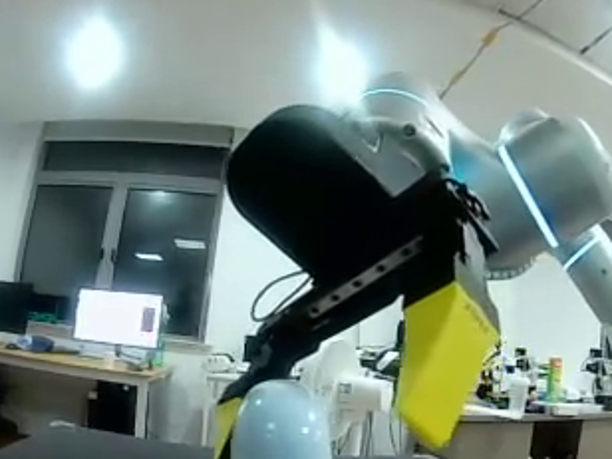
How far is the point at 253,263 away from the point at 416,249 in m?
2.669

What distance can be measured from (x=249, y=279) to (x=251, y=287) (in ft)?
0.183

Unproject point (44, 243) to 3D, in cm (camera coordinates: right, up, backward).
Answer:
(-199.0, -1.5, -277.5)

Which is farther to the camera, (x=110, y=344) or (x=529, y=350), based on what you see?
(x=529, y=350)

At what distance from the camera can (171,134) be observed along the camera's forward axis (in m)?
3.005

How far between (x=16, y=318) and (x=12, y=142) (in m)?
1.605

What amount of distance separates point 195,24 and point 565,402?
2.504 meters

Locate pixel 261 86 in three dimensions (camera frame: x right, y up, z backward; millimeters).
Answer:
(-258, 890, -2466)

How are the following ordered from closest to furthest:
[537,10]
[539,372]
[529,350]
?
1. [537,10]
2. [539,372]
3. [529,350]

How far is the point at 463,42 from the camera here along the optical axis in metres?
1.829

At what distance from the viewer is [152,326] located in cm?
222.0

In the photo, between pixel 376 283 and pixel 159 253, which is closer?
pixel 376 283

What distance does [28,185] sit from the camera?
281.0cm

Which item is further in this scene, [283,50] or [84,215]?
[84,215]

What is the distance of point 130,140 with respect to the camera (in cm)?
296.7

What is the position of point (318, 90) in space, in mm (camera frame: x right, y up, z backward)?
(85, 854, -2458)

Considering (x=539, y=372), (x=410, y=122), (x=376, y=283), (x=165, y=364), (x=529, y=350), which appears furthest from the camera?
(x=529, y=350)

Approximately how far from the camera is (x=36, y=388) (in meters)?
1.981

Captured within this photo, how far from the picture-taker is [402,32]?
1864 mm

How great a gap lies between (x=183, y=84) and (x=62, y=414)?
213.9 cm

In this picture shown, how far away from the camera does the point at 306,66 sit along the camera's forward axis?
224.5 cm

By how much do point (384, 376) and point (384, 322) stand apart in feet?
3.790

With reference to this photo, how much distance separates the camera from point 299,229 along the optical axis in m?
0.205
